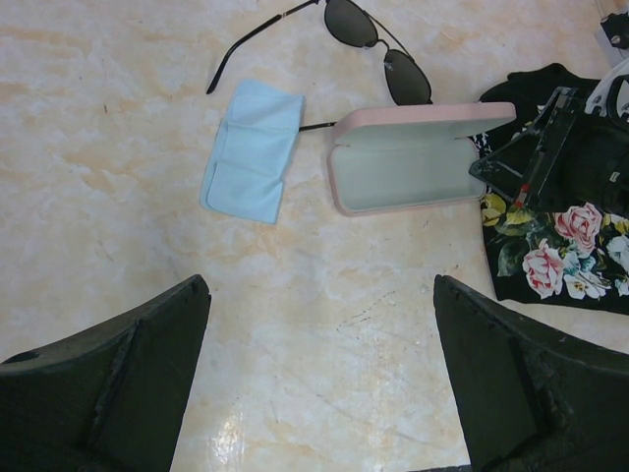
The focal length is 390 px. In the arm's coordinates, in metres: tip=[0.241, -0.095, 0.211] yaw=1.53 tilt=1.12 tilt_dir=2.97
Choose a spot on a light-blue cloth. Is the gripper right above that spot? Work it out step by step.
Light-blue cloth: pixel (250, 157)
Going straight down, the gripper lands at: (267, 308)
Gap right in the picture ≈ -0.020 m
Gap up in the picture ≈ 0.132 m
Picture right, in the arm's axes = (cos(yaw), sin(yaw)) = (cos(1.53), sin(1.53)) = (0.041, 0.999)
Picture up, in the arm's axes = (-sin(yaw), cos(yaw)) = (-0.999, 0.041)
Move = gap right × picture right + gap up × picture up = -0.020 × (0.041, 0.999) + 0.132 × (-0.999, 0.041) = (-0.133, -0.015) m
Target = tip + move = (0.241, -0.095) + (-0.133, -0.015) = (0.108, -0.110) m
Distance to move = √((-0.133)² + (-0.015)²) = 0.134 m
Lined up (within 0.02 m)? 0.134 ≥ 0.02, so no
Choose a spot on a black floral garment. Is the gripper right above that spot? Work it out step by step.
Black floral garment: pixel (566, 258)
Going straight down, the gripper lands at: (267, 308)
Gap right in the picture ≈ 0.309 m
Gap up in the picture ≈ 0.053 m
Picture right, in the arm's axes = (cos(yaw), sin(yaw)) = (cos(1.53), sin(1.53)) = (0.041, 0.999)
Picture up, in the arm's axes = (-sin(yaw), cos(yaw)) = (-0.999, 0.041)
Move = gap right × picture right + gap up × picture up = 0.309 × (0.041, 0.999) + 0.053 × (-0.999, 0.041) = (-0.040, 0.311) m
Target = tip + move = (0.241, -0.095) + (-0.040, 0.311) = (0.201, 0.216) m
Distance to move = √((-0.040)² + 0.311²) = 0.314 m
Lined up (within 0.02 m)? 0.314 ≥ 0.02, so no
